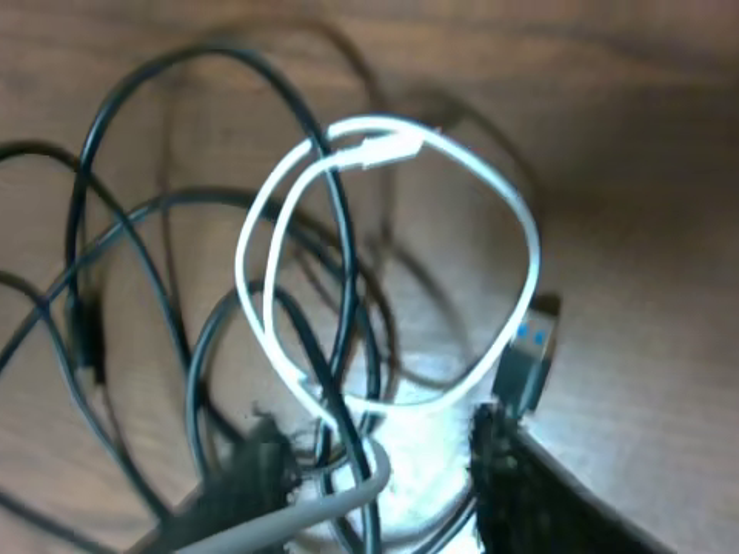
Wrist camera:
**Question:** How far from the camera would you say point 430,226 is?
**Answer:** approximately 165 mm

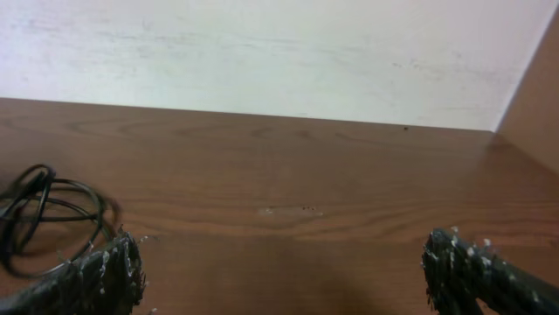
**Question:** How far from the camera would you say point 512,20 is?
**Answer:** approximately 518 mm

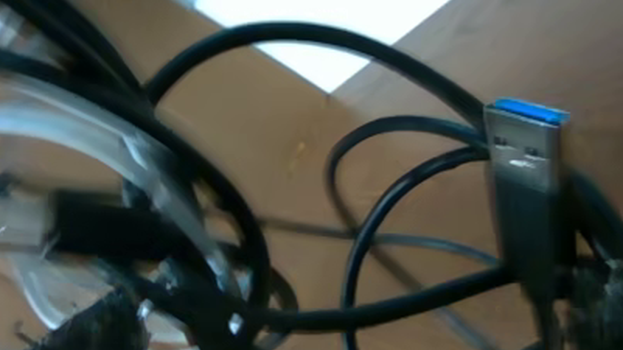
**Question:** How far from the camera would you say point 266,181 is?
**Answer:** approximately 1048 mm

